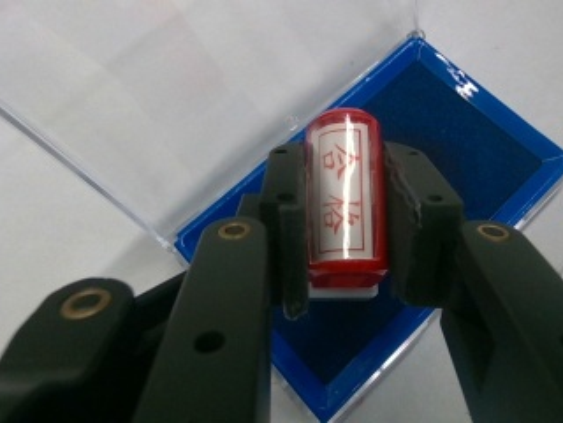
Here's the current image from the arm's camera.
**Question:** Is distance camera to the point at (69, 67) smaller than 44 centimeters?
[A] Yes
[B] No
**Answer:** [A]

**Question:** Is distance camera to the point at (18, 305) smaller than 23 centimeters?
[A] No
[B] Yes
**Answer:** [B]

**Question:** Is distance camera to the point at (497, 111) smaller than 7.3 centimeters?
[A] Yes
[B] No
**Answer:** [B]

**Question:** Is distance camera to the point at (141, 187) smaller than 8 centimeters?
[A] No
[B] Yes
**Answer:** [A]

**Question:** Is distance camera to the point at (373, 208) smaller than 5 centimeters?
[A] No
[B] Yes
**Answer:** [A]

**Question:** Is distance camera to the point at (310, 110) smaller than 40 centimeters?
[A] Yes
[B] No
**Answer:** [A]

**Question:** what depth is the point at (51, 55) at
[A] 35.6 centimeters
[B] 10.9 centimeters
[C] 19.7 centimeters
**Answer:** [C]

